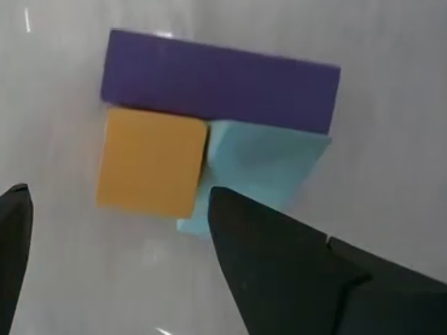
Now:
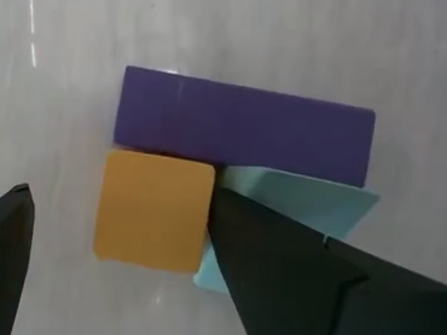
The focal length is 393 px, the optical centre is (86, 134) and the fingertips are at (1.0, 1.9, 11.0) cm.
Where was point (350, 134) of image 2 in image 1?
[317, 89]
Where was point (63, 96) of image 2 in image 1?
[56, 58]
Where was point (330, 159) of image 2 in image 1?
[301, 111]
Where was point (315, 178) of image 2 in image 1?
[284, 128]
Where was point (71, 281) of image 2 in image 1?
[74, 229]
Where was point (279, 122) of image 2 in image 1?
[256, 78]
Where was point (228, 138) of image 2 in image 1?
[207, 95]
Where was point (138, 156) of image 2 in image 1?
[134, 114]
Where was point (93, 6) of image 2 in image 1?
out of view
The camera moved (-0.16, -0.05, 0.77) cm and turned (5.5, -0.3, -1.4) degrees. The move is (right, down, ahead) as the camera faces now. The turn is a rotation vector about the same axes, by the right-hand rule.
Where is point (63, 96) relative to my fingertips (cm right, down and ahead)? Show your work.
In image 1: (56, 58)
Lens distortion: small
With the camera's turn undone = (56, 58) rotated by (-5.5, 0.3, 1.4) degrees = (60, 96)
Parallax in x = 60 - 63 = -3 px, too small to triangulate
Estimated depth ≈ 14.2 cm
Right of the camera = (x - centre x) * depth / focal length = (63 - 86) * 14.2 / 393 = -0.8 cm
Down from the camera = (y - centre y) * depth / focal length = (96 - 134) * 14.2 / 393 = -1.4 cm
From the fingertips = (right, down, depth) - fingertips = (-0.8, -1.4, 14.2) - (1.0, 1.9, 11.0) = (-1.8, -3.3, 3.2) cm
Between the fingers? no
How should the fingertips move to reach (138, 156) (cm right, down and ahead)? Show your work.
In image 1: (134, 114)
Lens distortion: small
With the camera's turn undone = (134, 114) rotated by (-5.5, 0.3, 1.4) degrees = (136, 153)
Parallax in y = 153 - 156 = -3 px, too small to triangulate
Estimated depth ≈ 10.9 cm
Right of the camera = (x - centre x) * depth / focal length = (138 - 86) * 10.9 / 393 = 1.4 cm
Down from the camera = (y - centre y) * depth / focal length = (156 - 134) * 10.9 / 393 = 0.6 cm
From the fingertips = (right, down, depth) - fingertips = (1.4, 0.6, 10.9) - (1.0, 1.9, 11.0) = (0.4, -1.3, -0.1) cm
Between the fingers? maybe
